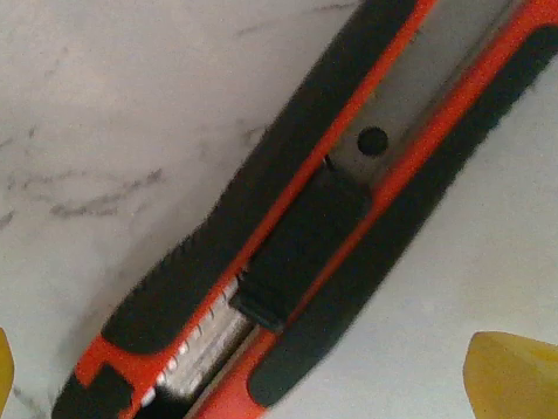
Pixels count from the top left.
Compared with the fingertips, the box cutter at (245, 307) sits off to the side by 1 millimetre to the right.
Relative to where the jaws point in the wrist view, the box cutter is 12 millimetres up.
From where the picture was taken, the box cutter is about 89 millimetres away.
